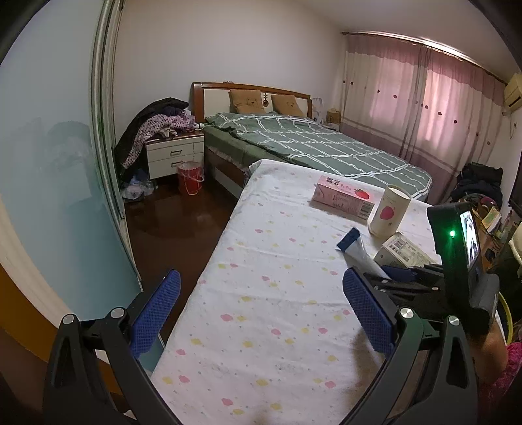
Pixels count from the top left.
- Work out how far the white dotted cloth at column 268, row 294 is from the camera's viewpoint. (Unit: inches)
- ~8.2 inches
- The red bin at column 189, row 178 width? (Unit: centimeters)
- ~22.2 centimeters
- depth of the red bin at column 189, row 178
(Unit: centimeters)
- ~169.7 centimeters
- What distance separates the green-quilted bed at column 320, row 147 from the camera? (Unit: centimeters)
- ~157.2 centimeters
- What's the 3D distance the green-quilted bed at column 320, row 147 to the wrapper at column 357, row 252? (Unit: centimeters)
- ~150.3 centimeters
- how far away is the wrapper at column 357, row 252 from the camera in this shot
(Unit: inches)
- ~10.1 inches
